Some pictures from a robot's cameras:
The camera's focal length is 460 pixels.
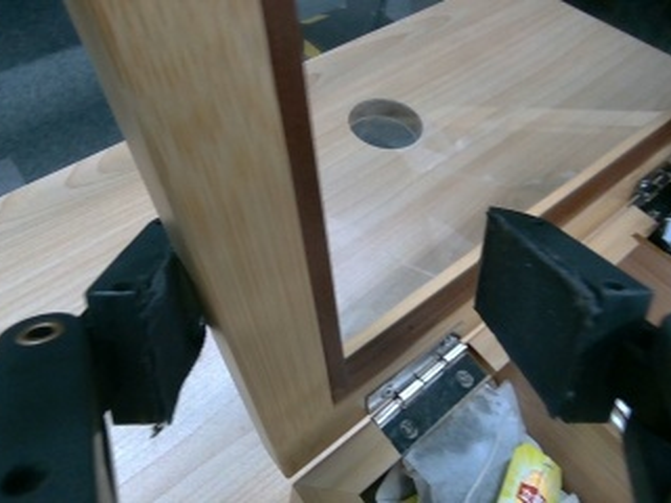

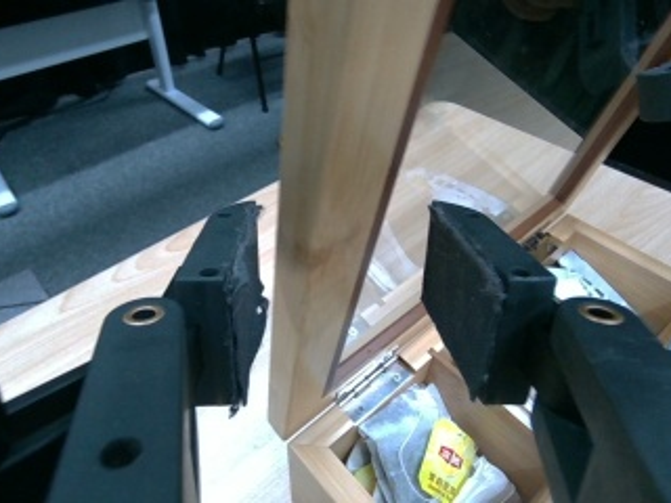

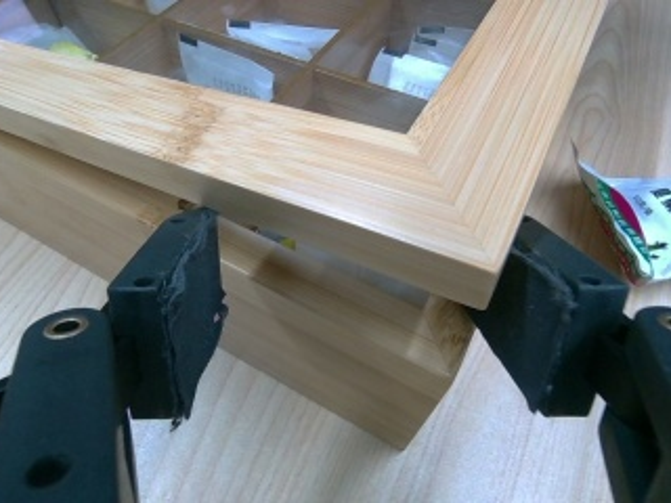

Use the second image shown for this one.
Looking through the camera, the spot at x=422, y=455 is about 199 millimetres away.
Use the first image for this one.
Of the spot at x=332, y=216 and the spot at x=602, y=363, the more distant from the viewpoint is the spot at x=332, y=216.
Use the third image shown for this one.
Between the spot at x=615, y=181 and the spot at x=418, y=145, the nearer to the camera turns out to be the spot at x=418, y=145.
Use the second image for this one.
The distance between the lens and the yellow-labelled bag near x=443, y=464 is 201 millimetres.
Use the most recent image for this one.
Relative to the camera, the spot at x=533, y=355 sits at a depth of 81 millimetres.
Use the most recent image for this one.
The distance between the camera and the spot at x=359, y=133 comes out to 92 millimetres.
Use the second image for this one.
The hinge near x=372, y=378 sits 207 millimetres from the camera.
